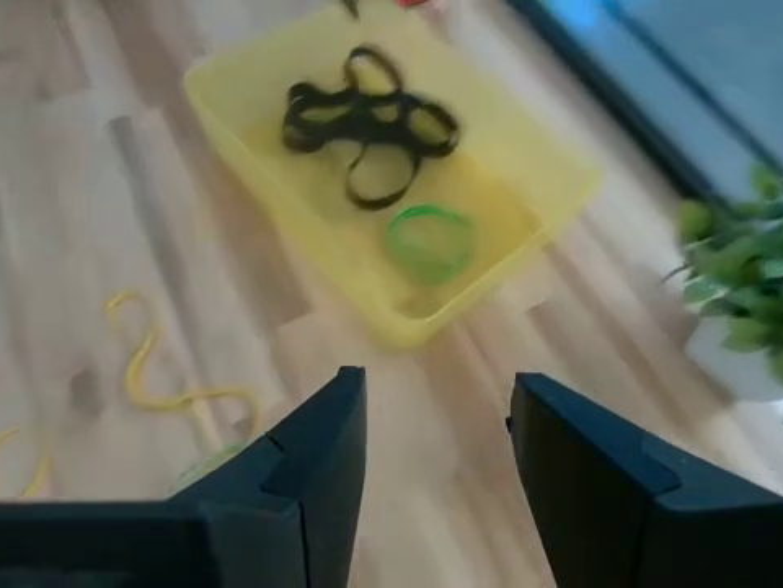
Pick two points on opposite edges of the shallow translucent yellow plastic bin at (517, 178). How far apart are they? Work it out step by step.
Real span ≈ 19.5 cm
Edges: (286, 234), (468, 64)
Span in pixels = √((468 − 286)² + (234 − 64)²) = 249 px
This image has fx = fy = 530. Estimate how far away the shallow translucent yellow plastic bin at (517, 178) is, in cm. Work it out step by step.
Depth = focal length × real span ÷ span in pixels = 530 × 19.5 ÷ 249 = 41.5 cm
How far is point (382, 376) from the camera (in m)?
0.349
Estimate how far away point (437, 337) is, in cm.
36.5
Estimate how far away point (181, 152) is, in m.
0.416
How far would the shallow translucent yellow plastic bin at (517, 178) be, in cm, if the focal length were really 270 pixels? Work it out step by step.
Depth = focal length × real span ÷ span in pixels = 270 × 19.5 ÷ 249 = 21.1 cm
